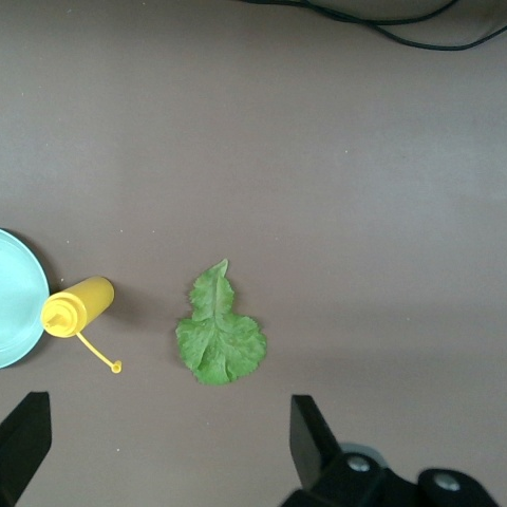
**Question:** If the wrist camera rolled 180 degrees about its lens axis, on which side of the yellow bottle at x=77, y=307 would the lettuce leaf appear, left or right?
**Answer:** Left

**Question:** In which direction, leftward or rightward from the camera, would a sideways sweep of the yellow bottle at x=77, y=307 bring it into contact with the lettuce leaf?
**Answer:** Rightward

